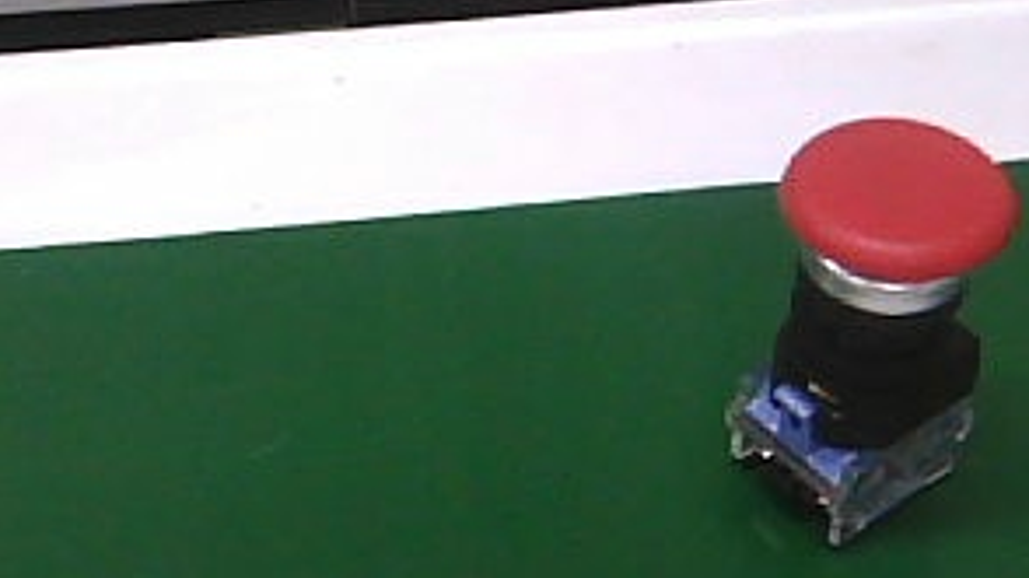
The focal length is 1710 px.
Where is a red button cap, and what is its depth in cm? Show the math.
Location: (887, 197)
Endpoints: (782, 201), (1016, 201)
Apparent size = 1016 - 782 = 234 px
True size ≈ 4.0 cm
Distance from the camera = focal length × true size / apparent size = 1710 × 4.0 / 234 = 29.2 cm
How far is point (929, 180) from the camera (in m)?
0.303
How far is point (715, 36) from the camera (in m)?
0.546
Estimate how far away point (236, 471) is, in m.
0.348
